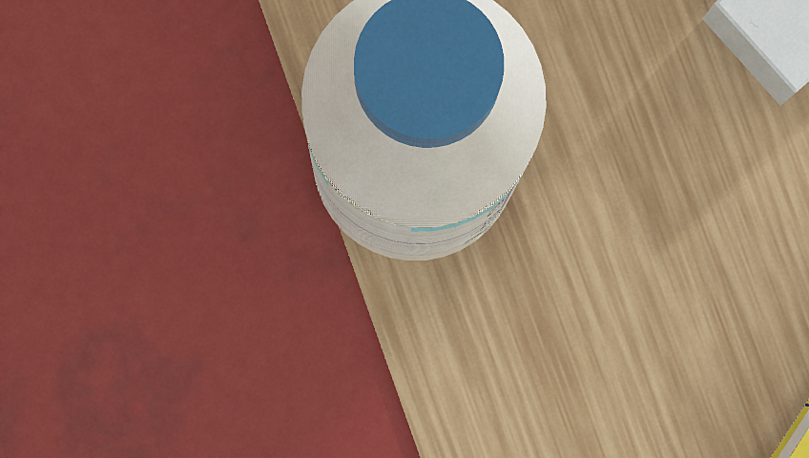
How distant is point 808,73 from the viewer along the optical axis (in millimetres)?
565

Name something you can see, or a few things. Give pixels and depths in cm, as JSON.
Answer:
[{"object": "bottle", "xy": [421, 121], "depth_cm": 44.1}]

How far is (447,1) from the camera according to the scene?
444 millimetres

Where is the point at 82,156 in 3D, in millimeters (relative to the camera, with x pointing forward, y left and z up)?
(584, 85, 19)

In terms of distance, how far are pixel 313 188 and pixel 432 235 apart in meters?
0.077

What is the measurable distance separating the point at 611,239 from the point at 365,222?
9.1cm

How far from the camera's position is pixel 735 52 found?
0.585 m

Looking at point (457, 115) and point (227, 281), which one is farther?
point (227, 281)

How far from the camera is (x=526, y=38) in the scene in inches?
19.11

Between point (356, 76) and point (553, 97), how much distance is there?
152 mm

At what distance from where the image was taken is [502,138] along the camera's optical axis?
47.0 centimetres

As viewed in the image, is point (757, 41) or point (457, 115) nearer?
point (457, 115)

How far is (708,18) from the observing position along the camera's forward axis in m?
0.582

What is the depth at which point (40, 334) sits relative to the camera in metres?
0.579

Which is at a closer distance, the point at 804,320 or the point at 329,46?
the point at 329,46

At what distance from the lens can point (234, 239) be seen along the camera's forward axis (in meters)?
0.583

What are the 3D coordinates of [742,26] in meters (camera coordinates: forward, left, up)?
(0.566, -0.086, 0.052)

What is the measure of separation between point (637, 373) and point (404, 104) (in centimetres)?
16.2
